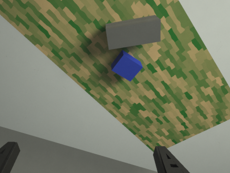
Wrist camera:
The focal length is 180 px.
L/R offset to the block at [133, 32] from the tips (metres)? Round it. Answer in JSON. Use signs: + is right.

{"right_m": 0.07}

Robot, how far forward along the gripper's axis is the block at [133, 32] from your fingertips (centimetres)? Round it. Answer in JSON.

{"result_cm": 27}

